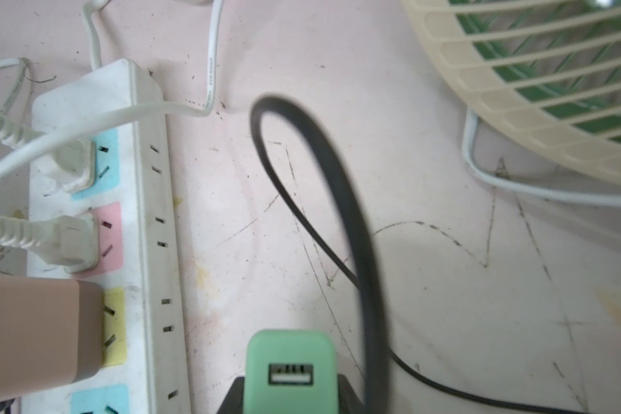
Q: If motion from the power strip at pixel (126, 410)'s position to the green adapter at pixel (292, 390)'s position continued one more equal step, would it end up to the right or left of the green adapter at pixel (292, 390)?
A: right
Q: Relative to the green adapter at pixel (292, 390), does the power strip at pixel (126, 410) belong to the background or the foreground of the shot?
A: the background
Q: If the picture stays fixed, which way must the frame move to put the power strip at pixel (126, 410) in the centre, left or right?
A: left
